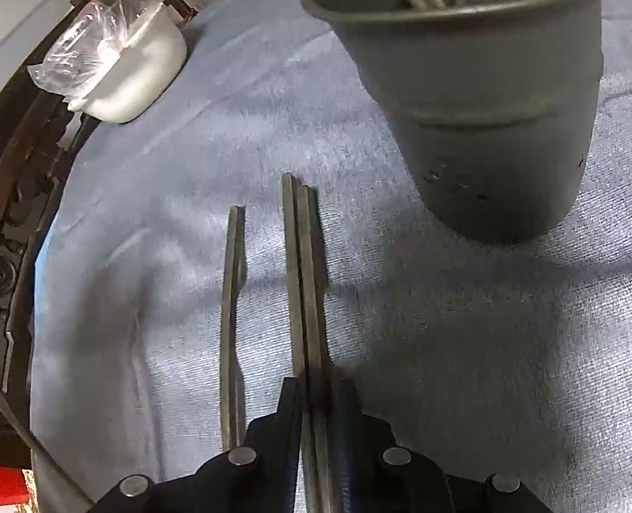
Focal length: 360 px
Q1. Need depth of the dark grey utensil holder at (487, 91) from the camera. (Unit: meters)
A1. The dark grey utensil holder at (487, 91) sits about 0.063 meters away.

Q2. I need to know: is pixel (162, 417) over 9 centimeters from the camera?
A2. Yes

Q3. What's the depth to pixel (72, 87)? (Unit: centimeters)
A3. Looks like 31.3 centimeters.

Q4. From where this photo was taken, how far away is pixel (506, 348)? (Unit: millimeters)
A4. Pixel (506, 348) sits about 110 millimeters away.

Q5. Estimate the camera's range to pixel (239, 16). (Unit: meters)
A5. It's roughly 0.372 meters from the lens.

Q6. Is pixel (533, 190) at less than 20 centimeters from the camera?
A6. Yes

